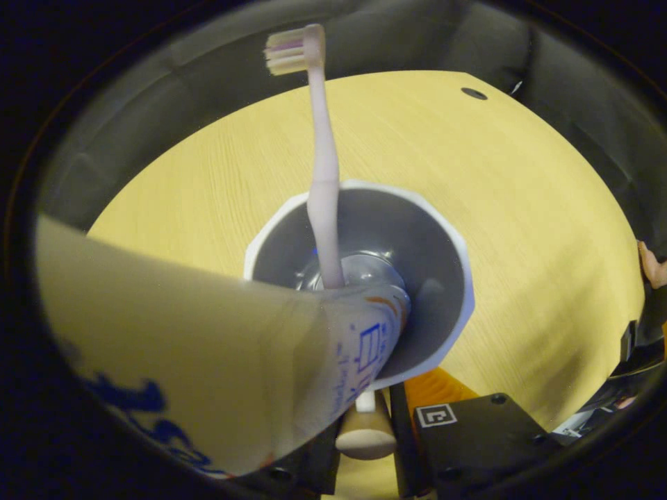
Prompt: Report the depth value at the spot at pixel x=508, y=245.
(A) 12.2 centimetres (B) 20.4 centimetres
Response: B

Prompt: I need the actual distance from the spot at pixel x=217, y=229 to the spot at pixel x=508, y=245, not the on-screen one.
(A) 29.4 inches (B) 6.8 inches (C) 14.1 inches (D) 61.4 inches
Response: C

